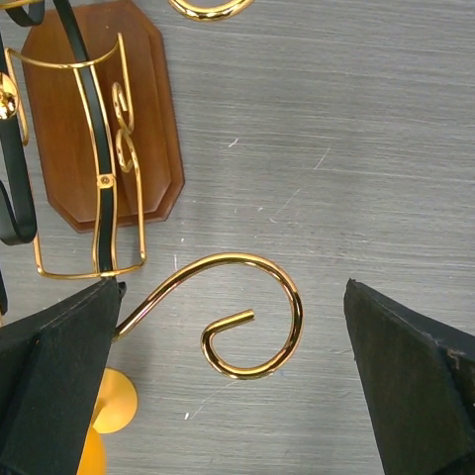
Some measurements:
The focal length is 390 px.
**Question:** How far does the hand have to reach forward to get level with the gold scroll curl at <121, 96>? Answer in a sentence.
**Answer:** The along-axis distance from the fingertips to the gold scroll curl at <121, 96> works out to 10.4 in.

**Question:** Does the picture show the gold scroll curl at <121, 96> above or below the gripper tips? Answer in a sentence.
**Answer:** In the picture, the gold scroll curl at <121, 96> is above the gripper tips.

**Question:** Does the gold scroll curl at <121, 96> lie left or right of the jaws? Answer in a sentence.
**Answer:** With the gripper as reference, the gold scroll curl at <121, 96> sits to the left.

